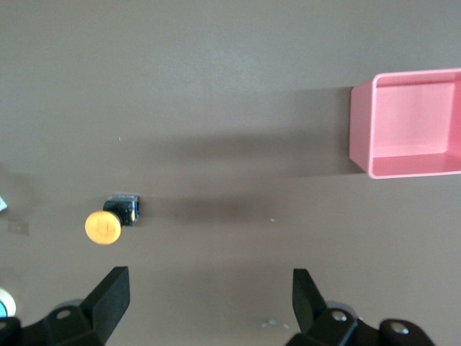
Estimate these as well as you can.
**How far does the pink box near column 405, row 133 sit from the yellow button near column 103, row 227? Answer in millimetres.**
387 millimeters

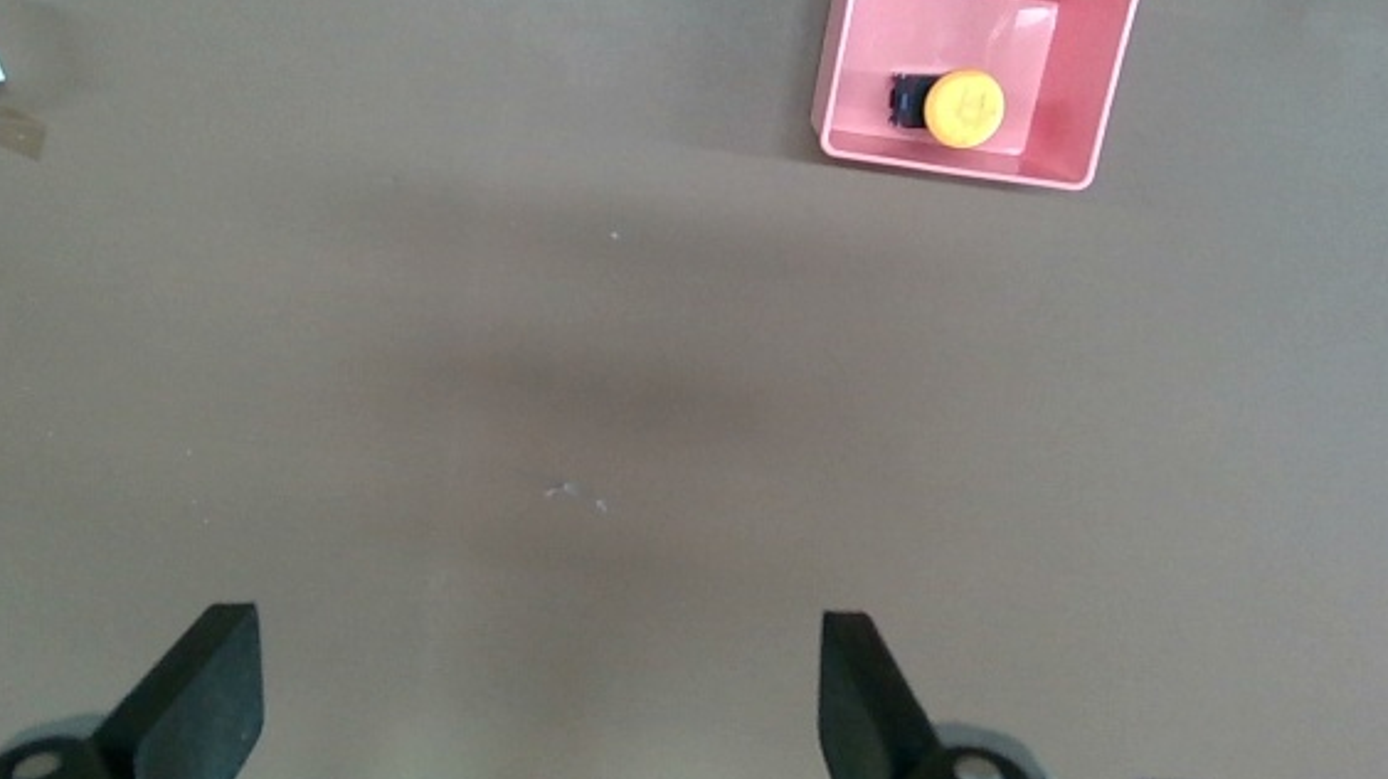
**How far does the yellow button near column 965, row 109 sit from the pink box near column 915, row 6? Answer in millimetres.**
98 millimeters

